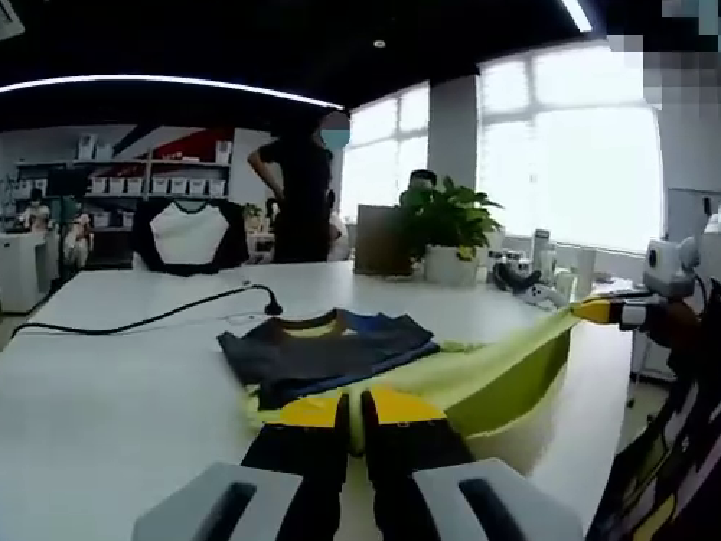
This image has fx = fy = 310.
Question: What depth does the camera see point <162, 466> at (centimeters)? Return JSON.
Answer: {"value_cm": 16.5}

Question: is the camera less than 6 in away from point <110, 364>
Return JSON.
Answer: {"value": false}

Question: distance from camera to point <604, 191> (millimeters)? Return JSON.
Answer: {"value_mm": 1686}

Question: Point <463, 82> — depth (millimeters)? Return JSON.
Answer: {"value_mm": 2565}

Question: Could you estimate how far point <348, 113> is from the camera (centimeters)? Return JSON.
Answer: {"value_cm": 425.4}

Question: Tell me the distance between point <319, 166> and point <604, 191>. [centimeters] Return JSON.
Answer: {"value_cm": 211.9}

